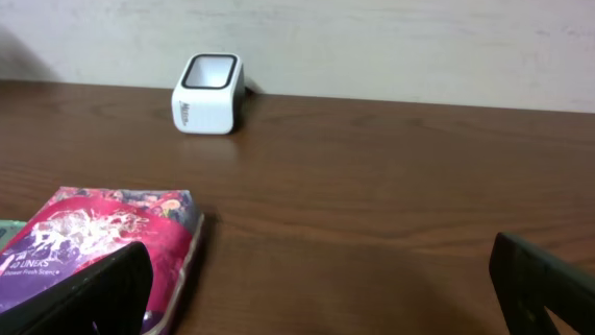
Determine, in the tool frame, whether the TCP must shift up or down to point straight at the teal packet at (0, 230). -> Down
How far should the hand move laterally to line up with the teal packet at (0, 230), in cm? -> 26.3 cm to the left
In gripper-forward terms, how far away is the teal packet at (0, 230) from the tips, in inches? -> About 6.0 in
